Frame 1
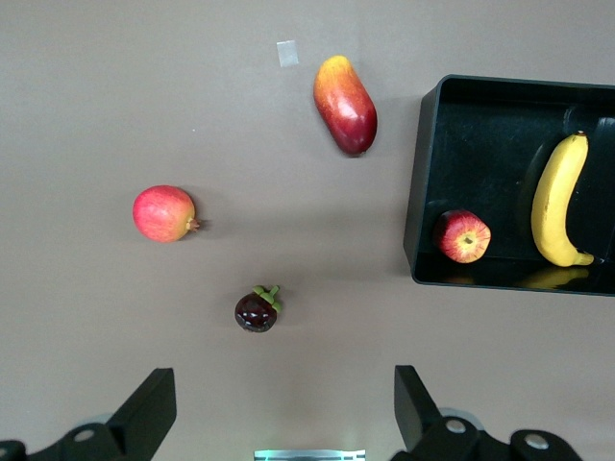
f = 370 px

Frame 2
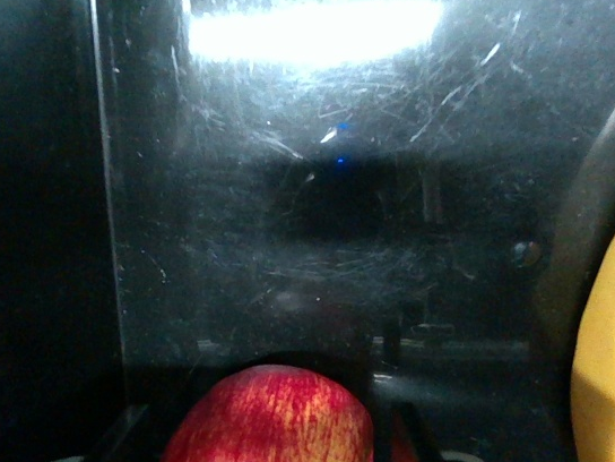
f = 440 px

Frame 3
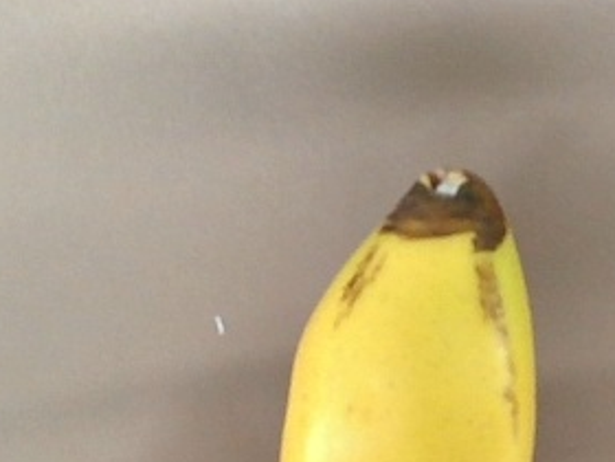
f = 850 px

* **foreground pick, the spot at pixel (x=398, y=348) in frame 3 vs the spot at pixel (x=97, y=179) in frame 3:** spot at pixel (x=398, y=348) in frame 3
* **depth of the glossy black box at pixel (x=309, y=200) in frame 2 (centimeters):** 15.2
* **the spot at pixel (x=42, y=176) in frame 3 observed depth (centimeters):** 24.6
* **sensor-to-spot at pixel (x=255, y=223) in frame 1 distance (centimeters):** 53.9
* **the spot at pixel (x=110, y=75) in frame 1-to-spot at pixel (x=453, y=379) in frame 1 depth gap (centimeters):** 11.8
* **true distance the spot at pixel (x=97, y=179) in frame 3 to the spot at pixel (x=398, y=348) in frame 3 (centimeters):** 15.6
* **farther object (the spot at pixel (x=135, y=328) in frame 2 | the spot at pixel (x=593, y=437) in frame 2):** spot at pixel (x=135, y=328) in frame 2
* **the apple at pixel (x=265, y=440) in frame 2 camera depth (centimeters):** 12.8
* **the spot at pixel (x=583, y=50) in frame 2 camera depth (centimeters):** 13.1
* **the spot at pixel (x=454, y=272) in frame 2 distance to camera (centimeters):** 15.3
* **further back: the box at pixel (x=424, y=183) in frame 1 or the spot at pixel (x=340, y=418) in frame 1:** spot at pixel (x=340, y=418) in frame 1
